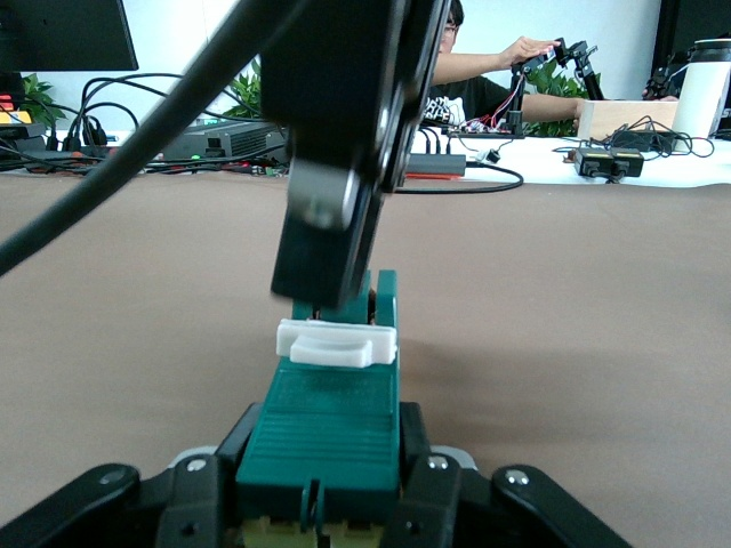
pixel of the brown table - (594,343)
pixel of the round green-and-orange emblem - round green-and-orange emblem not visible
depth at the spot at pixel (434,512) - 9.0 cm
